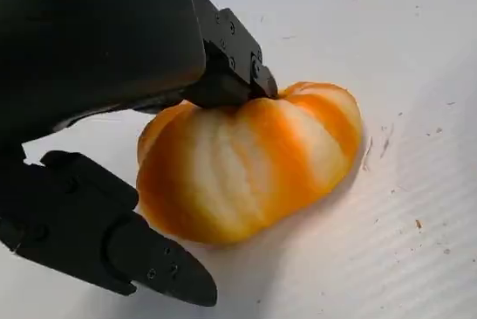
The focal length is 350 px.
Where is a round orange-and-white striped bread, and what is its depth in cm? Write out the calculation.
Location: (224, 172)
Edge pixels: (240, 106), (262, 228)
Size in pixels = sqrt((262 - 240)**2 + (228 - 106)**2) = 124 px
Physical size ~ 5.1 cm
Distance = focal length * physical size / size in pixels = 350 * 5.1 / 124 = 14.4 cm
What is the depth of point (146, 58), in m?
0.071
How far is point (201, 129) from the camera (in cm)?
13.9
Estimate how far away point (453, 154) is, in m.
0.143
